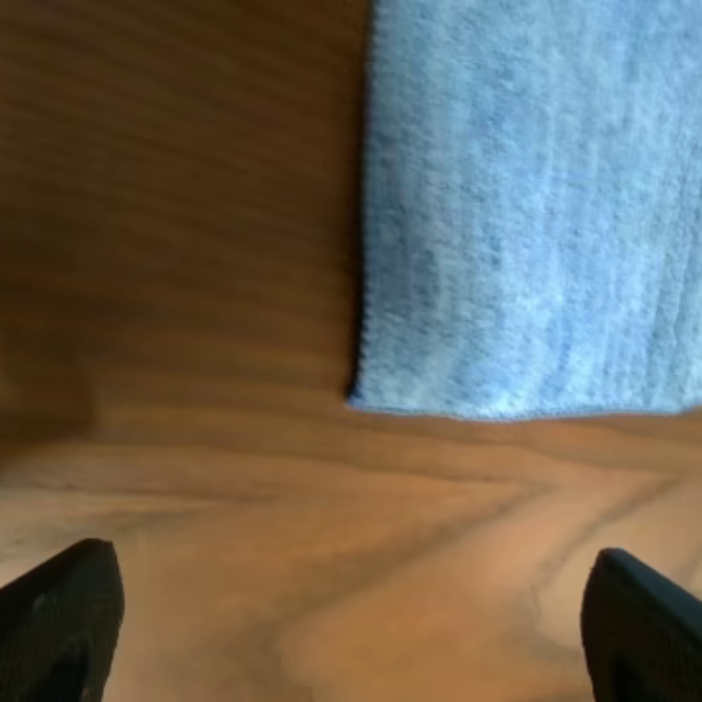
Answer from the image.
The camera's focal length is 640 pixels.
### How long is a straight line from the fingertips to the ribbed blue cloth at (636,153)? Round it.
Around 15cm, I'd say.

